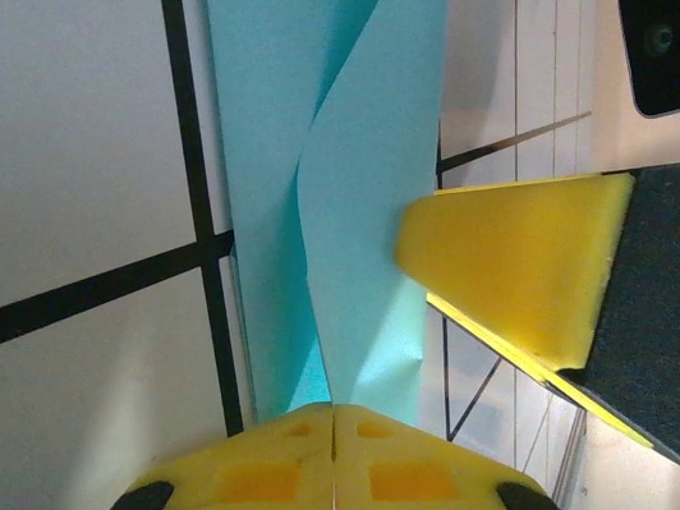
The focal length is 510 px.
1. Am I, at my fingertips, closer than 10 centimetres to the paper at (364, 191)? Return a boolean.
True
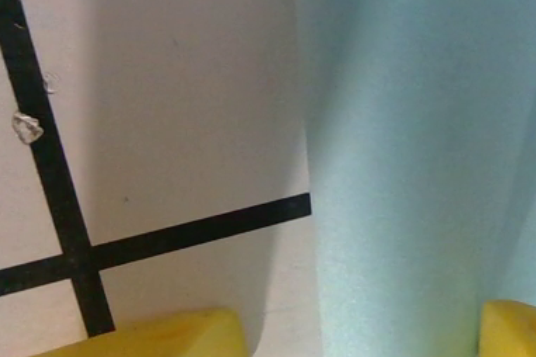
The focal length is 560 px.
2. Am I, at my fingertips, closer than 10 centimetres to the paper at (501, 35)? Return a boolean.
True
